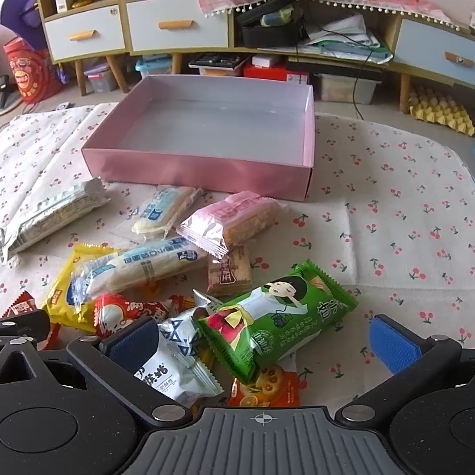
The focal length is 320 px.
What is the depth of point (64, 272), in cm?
23.7
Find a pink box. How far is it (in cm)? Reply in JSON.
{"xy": [224, 134], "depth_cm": 39.9}
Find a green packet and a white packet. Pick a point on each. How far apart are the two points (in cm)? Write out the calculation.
Green packet: at (269, 321), depth ≈ 19.3 cm
White packet: at (29, 228), depth ≈ 26.4 cm
Gap across the image ≈ 24.9 cm
Depth gap = 26.4 − 19.3 = 7.1 cm
Straight-line distance = √(gap across the image² + depth gap²) = √(24.9² + 7.1²) = 25.9 cm
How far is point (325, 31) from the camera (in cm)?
87.9
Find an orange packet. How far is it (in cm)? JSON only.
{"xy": [274, 386], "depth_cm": 20.6}
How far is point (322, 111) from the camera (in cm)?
103.9
